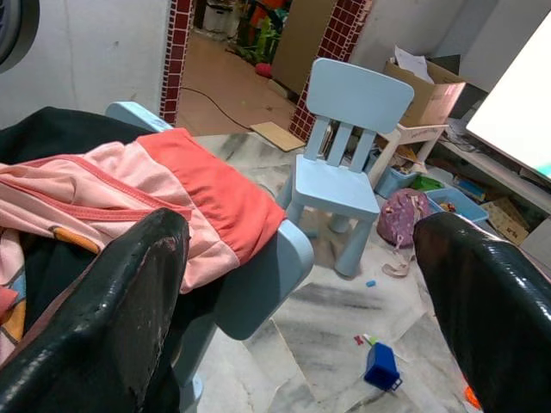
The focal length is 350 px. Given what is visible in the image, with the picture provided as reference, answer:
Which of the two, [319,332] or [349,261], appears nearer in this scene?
[319,332]

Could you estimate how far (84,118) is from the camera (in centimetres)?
39.9

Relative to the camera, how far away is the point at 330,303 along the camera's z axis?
1.203 meters

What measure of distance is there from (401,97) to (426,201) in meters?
0.571

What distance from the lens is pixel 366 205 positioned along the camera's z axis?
47.08 inches

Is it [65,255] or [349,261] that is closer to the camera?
[65,255]

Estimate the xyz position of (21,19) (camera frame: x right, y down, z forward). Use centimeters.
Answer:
(-38.2, -27.6, 53.2)

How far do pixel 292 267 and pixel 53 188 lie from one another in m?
0.221

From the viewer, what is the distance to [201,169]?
14.75 inches

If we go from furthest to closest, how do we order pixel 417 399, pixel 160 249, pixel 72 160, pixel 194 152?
pixel 417 399
pixel 194 152
pixel 72 160
pixel 160 249

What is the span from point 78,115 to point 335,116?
3.350ft

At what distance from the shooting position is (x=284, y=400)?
906 millimetres

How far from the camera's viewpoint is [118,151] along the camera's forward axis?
35.3 centimetres

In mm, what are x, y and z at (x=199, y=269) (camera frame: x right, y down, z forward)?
(-63, 56, 291)

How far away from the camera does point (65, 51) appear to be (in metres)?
1.086

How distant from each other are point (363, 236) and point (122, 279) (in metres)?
1.216

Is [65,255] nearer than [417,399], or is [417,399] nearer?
[65,255]

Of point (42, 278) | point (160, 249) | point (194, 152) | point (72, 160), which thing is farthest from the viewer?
point (194, 152)

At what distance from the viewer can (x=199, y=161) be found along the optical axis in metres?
0.386

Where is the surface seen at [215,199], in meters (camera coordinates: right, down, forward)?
(-0.059, -0.003, 0.347)

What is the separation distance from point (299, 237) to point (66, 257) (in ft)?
0.673

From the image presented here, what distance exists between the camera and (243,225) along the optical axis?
33.7 centimetres

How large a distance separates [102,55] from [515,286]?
1351mm
